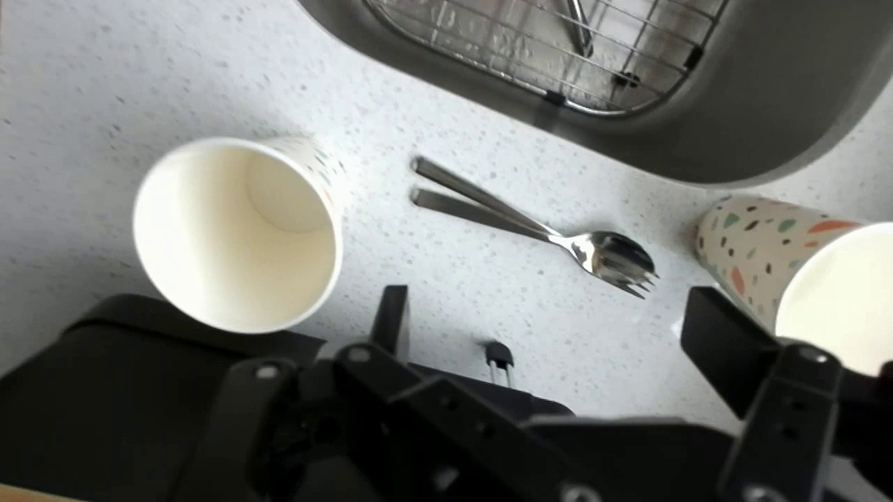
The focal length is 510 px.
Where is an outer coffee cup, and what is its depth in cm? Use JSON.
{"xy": [237, 238], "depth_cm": 29.1}
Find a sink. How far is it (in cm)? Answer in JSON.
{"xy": [795, 91], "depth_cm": 39.3}
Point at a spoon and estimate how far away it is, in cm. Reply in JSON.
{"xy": [589, 245], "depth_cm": 33.4}
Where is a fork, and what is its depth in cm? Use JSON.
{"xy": [616, 272], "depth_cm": 33.1}
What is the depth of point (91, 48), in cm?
29.3
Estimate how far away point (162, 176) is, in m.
0.213
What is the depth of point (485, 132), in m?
0.319
